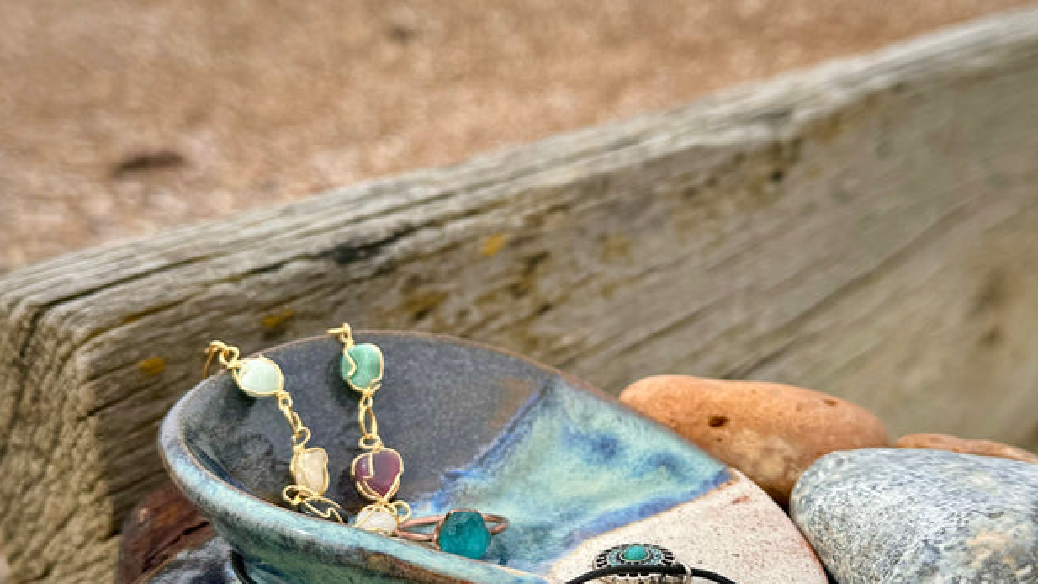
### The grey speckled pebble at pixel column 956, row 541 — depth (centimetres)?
30.7 cm.

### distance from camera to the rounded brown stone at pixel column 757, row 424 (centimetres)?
38.2 cm.

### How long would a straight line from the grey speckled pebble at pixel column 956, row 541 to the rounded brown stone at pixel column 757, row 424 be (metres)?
0.081 m.

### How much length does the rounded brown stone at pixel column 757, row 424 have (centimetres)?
5.8 cm.

